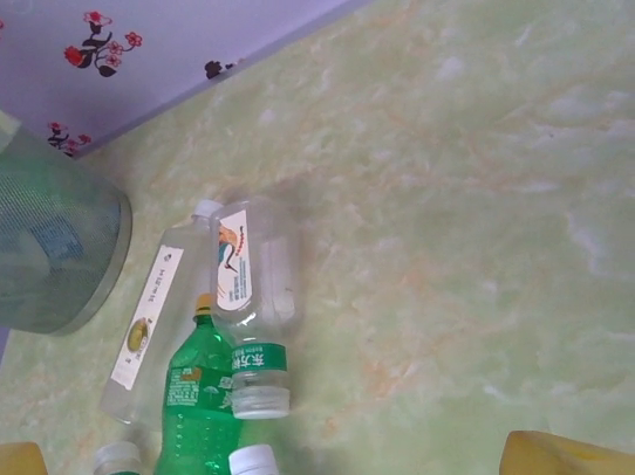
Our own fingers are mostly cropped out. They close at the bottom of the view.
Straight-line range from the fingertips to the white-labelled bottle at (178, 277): thirty centimetres.
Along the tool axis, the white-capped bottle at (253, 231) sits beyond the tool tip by twenty-five centimetres.
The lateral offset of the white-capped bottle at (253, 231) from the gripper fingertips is one centimetre to the left.
